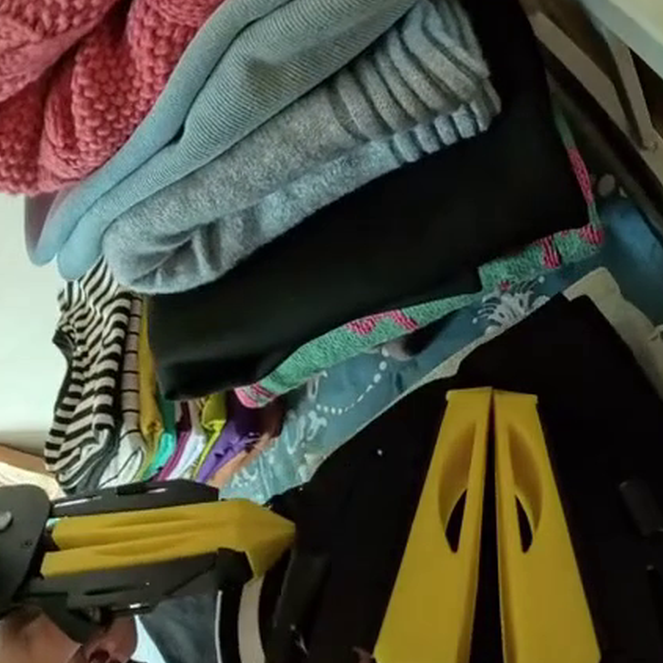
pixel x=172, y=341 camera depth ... 26.9 centimetres
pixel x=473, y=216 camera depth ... 19.2 centimetres
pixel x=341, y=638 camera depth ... 5.8 centimetres
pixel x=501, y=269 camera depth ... 21.8 centimetres
